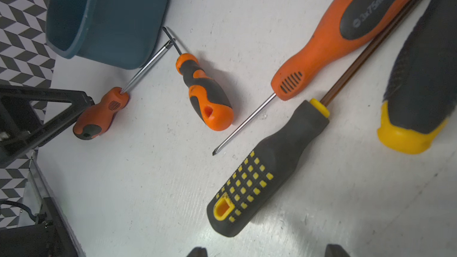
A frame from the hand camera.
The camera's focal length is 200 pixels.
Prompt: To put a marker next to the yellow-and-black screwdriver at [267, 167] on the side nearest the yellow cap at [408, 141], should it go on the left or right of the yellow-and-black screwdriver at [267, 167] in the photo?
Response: right

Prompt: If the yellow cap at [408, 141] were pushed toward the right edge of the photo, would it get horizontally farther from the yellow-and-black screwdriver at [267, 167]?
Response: yes

